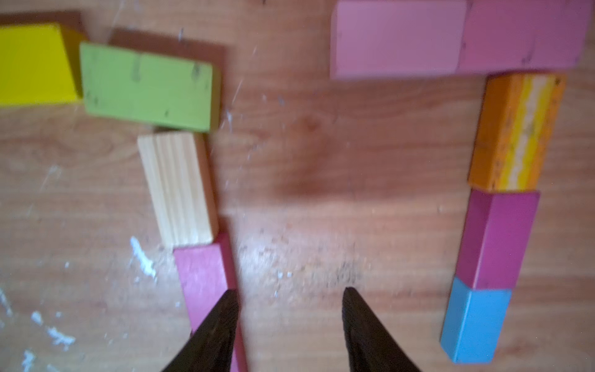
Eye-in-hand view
- Still short of the orange block located at (515, 132) after the jaws advance 1 inch straight ahead?
- Yes.
- Please say if the magenta block located at (495, 237) is on the left or right of the tool.
- Right.
- Which direction and how far sideways to align the fingertips with the orange block located at (515, 132)? (in inches) No need to be exact. Don't use digits.
- Right five inches.
- To aim the TCP right at the orange block located at (515, 132), is that up or down in the image?
- Up.
